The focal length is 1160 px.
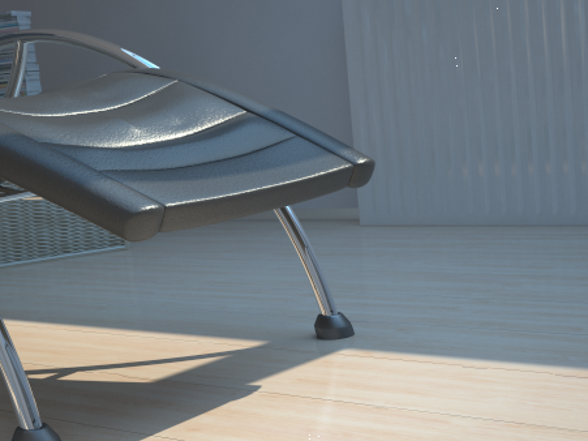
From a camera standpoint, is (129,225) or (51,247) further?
(51,247)

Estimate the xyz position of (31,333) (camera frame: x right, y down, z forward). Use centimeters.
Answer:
(-58, 25, 253)

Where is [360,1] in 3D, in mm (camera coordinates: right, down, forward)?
(201, -672, 3648)

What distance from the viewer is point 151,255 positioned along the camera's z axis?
357 centimetres

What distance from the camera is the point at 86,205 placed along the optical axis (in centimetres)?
160

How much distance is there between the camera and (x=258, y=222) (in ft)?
13.5

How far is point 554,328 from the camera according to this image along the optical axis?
2151 millimetres

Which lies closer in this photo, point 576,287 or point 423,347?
point 423,347

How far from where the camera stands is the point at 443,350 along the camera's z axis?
6.75 ft

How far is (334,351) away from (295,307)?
45 centimetres

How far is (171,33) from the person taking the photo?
4292 mm

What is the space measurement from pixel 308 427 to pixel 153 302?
1.16 meters

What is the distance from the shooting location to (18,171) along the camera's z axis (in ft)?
5.41

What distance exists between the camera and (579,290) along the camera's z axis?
97.1 inches

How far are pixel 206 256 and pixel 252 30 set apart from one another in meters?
1.00

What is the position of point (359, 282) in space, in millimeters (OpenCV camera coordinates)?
(154, 149, 2783)

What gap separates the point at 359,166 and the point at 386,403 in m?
0.44

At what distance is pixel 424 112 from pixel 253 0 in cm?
83

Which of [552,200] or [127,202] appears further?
[552,200]

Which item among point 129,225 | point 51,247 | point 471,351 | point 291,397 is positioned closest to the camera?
point 129,225

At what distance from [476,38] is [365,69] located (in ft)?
1.27

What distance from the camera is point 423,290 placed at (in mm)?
2617

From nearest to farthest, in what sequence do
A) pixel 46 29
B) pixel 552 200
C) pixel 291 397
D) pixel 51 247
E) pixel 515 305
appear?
pixel 291 397 → pixel 515 305 → pixel 46 29 → pixel 552 200 → pixel 51 247
